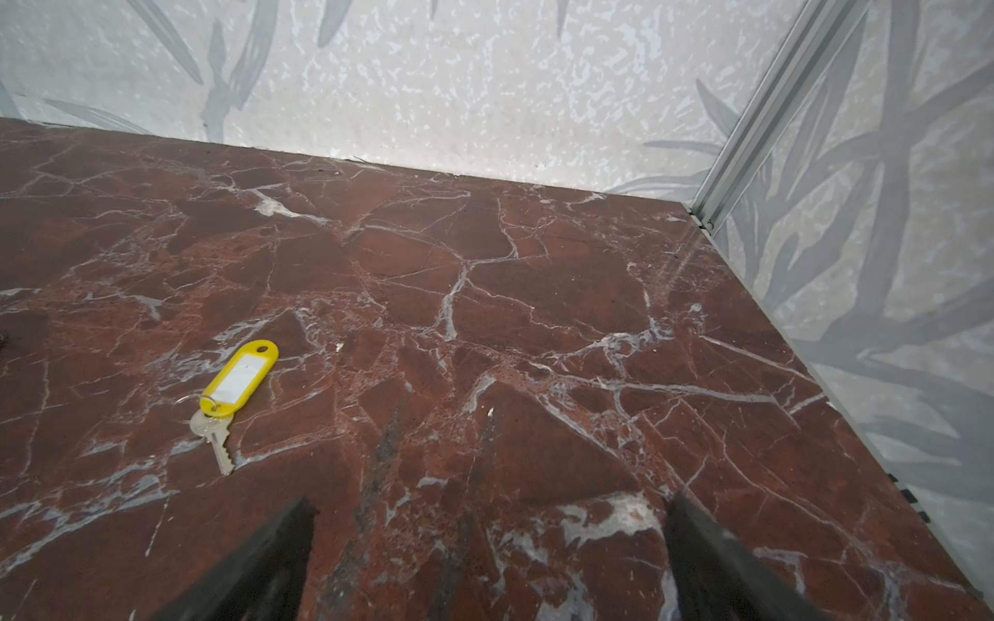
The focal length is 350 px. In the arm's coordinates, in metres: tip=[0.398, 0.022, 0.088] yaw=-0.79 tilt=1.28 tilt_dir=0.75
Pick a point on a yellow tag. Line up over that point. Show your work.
Yellow tag: pixel (233, 386)
Where the gripper would land: (458, 584)
Error right in the image ~ -0.127 m
Error up in the image ~ 0.079 m
Image right, in the arm's axes = (cos(yaw), sin(yaw)) = (cos(-0.79), sin(-0.79)) = (0.704, -0.710)
Image up, in the arm's axes = (-sin(yaw), cos(yaw)) = (0.710, 0.704)
Move = error right * image right + error up * image up = -0.127 * (0.704, -0.710) + 0.079 * (0.710, 0.704) = (-0.033, 0.146) m
New position = tip + move = (0.398, 0.022) + (-0.033, 0.146) = (0.365, 0.168) m
Distance to move = sqrt((-0.033)**2 + 0.146**2) = 0.150 m
Lined up before moving (within 0.02 m)? 0.150 >= 0.02, so no
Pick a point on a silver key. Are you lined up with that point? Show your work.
Silver key: pixel (208, 428)
Where the gripper would land: (458, 584)
Error right in the image ~ -0.129 m
Error up in the image ~ 0.057 m
Image right, in the arm's axes = (cos(yaw), sin(yaw)) = (cos(-0.79), sin(-0.79)) = (0.704, -0.710)
Image up, in the arm's axes = (-sin(yaw), cos(yaw)) = (0.710, 0.704)
Move = error right * image right + error up * image up = -0.129 * (0.704, -0.710) + 0.057 * (0.710, 0.704) = (-0.050, 0.132) m
New position = tip + move = (0.398, 0.022) + (-0.050, 0.132) = (0.348, 0.154) m
Distance to move = sqrt((-0.050)**2 + 0.132**2) = 0.141 m
Lined up (within 0.02 m)? 0.141 >= 0.02, so no
